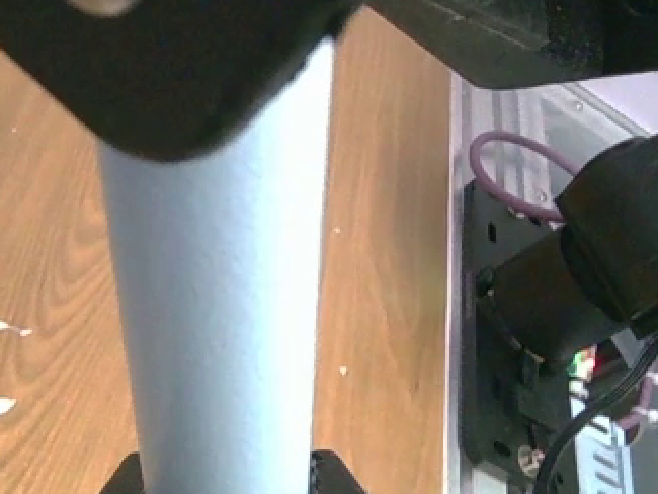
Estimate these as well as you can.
Q1. Looking at this photo, what's the depth of pixel column 73, row 466 in cm?
A1. Approx. 28.1 cm

Q2. Identify the one closer to the camera: pixel column 588, row 29 or pixel column 472, row 118.
A2. Pixel column 588, row 29

Q3. Which is nearest the camera out of pixel column 642, row 456 and pixel column 456, row 96?
A3. Pixel column 642, row 456

Q4. what depth is pixel column 393, row 134 at
I need it in cm.
A4. Approx. 51.8 cm

Q5. How far does the camera sit from pixel column 472, row 140 in cm?
A5. Approx. 56.2 cm

